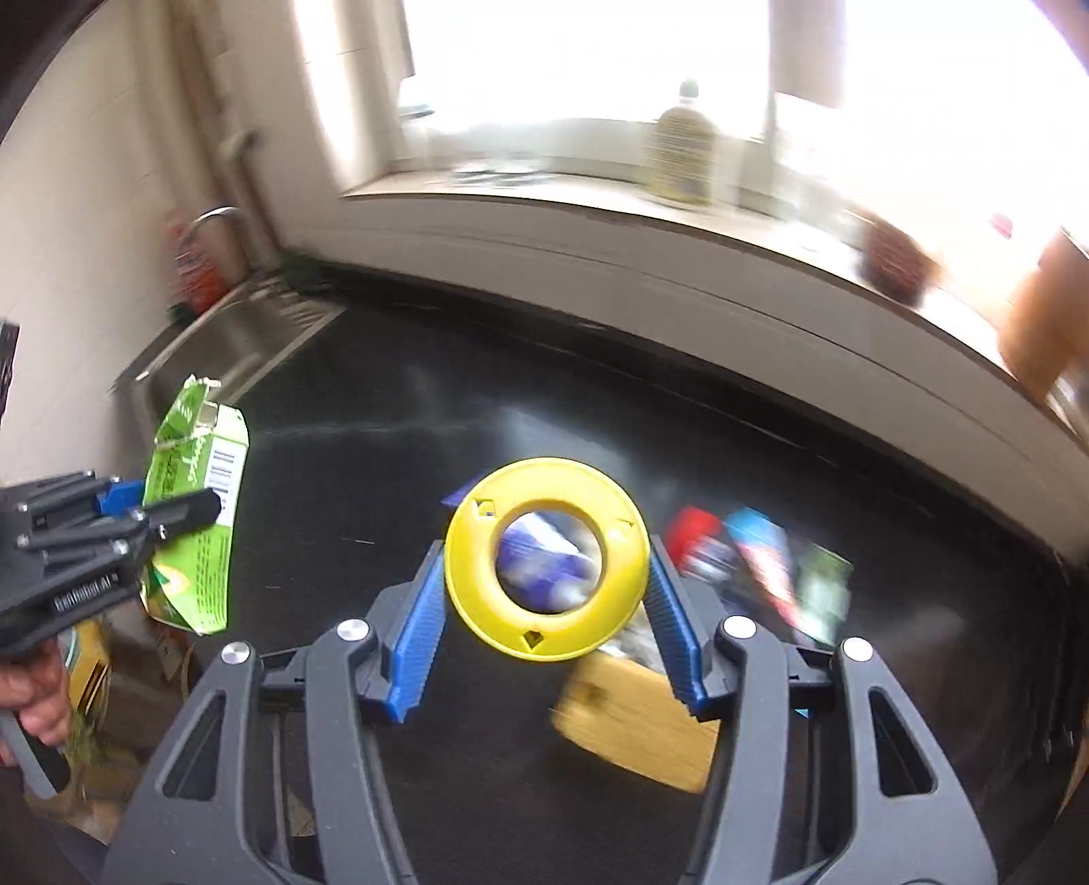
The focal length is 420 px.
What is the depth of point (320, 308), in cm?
63.1
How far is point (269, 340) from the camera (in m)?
0.602
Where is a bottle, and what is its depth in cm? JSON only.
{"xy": [682, 142], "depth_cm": 29.6}
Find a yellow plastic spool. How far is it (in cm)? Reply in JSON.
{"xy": [538, 483], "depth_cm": 12.2}
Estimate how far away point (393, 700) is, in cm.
6.4
